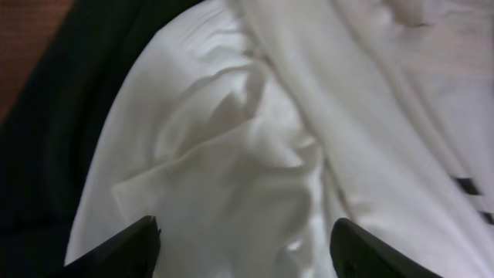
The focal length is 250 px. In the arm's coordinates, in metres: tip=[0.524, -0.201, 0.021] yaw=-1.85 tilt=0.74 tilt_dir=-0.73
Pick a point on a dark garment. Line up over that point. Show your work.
Dark garment: at (50, 130)
Going straight down, the gripper lands at: (229, 224)
Error right in the image: about -0.073 m
Error up in the image: about 0.037 m
Image right, in the arm's axes = (cos(yaw), sin(yaw)) = (cos(-1.85), sin(-1.85)) = (-0.276, -0.961)
Image up, in the arm's axes = (-sin(yaw), cos(yaw)) = (0.961, -0.276)
Move = error right * image right + error up * image up = -0.073 * (-0.276, -0.961) + 0.037 * (0.961, -0.276) = (0.056, 0.060) m
New position = tip + move = (0.524, -0.201) + (0.056, 0.060) = (0.580, -0.141) m
Length of the move = sqrt(0.056^2 + 0.060^2) = 0.082 m
Lined up before moving (within 0.02 m)? 0.082 >= 0.02, so no
